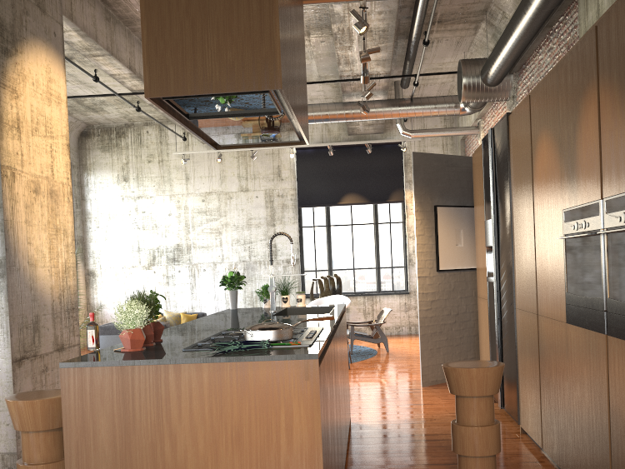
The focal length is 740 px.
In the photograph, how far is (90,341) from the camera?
4024 millimetres

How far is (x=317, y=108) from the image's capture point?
43.0 ft

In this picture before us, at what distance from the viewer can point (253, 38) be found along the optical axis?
11.7 feet

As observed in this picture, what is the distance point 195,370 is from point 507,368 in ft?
15.5

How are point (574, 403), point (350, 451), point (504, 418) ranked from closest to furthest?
point (574, 403) → point (350, 451) → point (504, 418)

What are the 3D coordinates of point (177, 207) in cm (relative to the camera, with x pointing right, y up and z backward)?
(-320, 64, -1756)

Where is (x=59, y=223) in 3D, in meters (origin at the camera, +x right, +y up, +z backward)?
(-2.53, 0.11, -7.41)

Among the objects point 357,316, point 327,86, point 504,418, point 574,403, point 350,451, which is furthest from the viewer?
point 357,316

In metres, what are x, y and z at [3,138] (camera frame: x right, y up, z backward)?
(-2.64, 0.82, -6.38)

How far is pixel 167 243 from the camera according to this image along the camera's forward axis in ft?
57.5

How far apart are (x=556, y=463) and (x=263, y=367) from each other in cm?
319

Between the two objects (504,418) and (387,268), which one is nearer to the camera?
(504,418)

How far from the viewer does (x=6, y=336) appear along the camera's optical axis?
6.23 meters

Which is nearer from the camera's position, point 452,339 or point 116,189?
point 452,339

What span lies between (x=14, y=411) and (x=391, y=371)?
7.65 m

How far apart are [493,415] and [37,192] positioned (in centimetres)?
462

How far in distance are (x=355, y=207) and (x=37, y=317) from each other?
36.9 feet

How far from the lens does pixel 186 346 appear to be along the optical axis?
3.99m

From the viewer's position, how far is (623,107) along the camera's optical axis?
3947mm

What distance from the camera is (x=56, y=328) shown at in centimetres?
716

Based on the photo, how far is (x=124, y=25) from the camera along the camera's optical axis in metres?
10.9

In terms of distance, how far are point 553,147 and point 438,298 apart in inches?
190

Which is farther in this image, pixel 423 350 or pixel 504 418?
pixel 423 350
